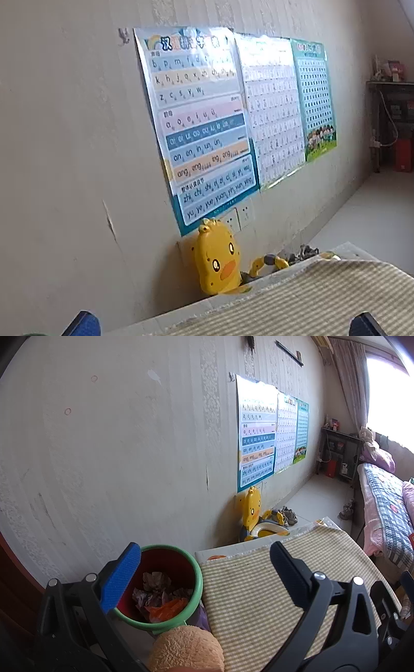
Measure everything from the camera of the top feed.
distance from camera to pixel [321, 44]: 148.8 cm
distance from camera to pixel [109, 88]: 68.3 cm
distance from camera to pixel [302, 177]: 136.3 cm
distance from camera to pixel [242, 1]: 101.2 cm
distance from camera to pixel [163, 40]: 78.4 cm
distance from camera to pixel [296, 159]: 131.0 cm
